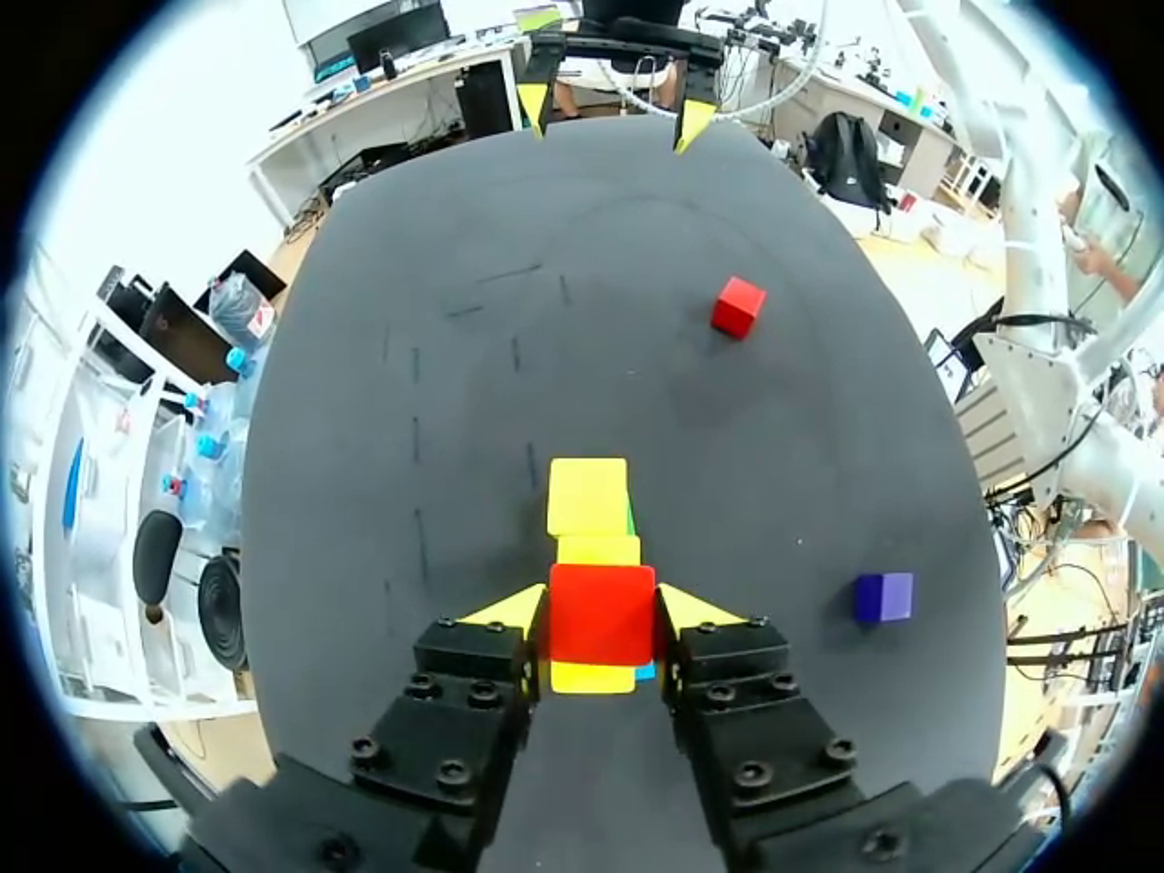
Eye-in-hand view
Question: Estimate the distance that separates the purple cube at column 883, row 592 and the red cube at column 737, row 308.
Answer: 217 mm

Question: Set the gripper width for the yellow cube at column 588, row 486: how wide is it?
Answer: 30 mm

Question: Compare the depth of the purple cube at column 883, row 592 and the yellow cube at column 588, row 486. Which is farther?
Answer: The purple cube

